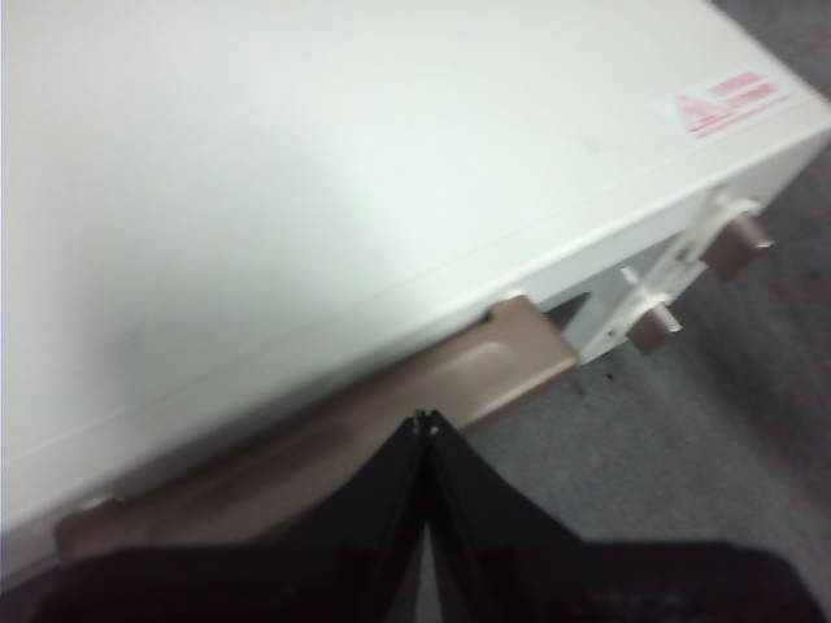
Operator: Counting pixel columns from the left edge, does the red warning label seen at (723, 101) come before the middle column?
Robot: no
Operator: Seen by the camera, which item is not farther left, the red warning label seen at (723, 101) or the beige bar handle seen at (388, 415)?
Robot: the red warning label
